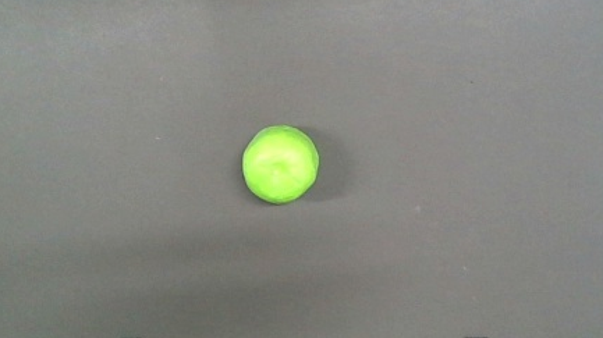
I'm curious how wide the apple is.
~0.078 m

